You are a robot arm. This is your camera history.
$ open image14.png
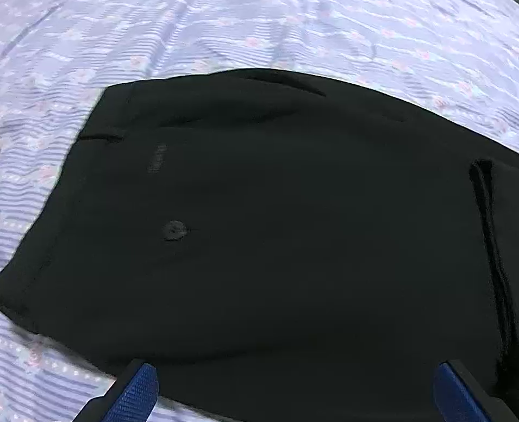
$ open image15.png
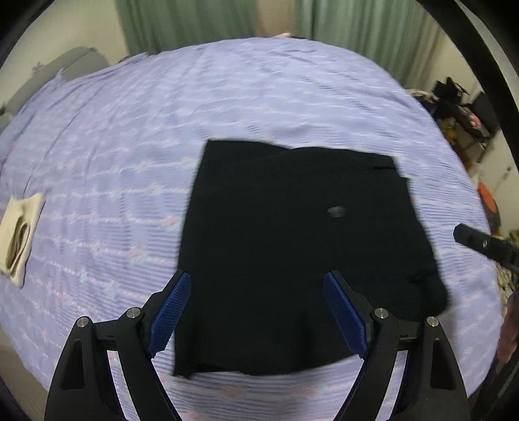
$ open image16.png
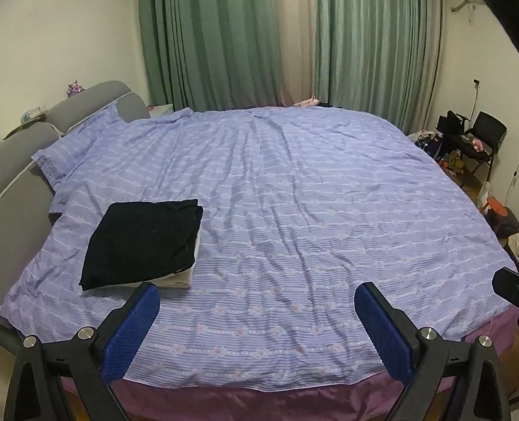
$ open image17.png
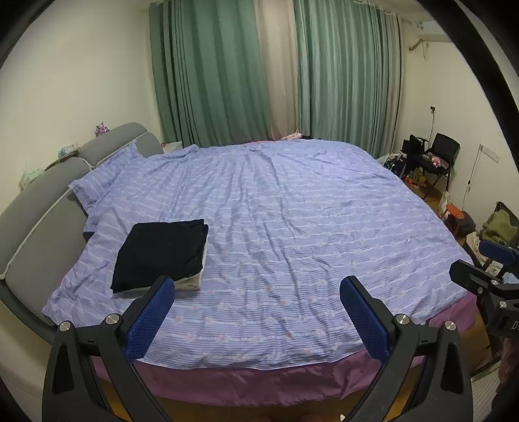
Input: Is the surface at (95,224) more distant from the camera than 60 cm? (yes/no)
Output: yes
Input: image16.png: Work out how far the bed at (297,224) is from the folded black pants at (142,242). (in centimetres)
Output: 42.7
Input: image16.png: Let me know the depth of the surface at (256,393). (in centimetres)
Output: 37.6
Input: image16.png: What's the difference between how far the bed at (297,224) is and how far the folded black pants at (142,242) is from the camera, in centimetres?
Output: 14.9
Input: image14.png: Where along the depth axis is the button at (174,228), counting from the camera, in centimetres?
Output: 21.6
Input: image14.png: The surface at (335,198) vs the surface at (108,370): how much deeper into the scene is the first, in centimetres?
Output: 5.1
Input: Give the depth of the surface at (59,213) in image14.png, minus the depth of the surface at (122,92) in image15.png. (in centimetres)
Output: -24.4
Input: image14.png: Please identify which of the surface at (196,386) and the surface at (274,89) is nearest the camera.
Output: surface at (196,386)
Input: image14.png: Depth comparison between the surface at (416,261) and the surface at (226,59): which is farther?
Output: surface at (226,59)
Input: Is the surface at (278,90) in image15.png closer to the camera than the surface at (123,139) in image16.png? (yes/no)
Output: yes
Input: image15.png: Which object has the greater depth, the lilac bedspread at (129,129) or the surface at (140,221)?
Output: lilac bedspread at (129,129)
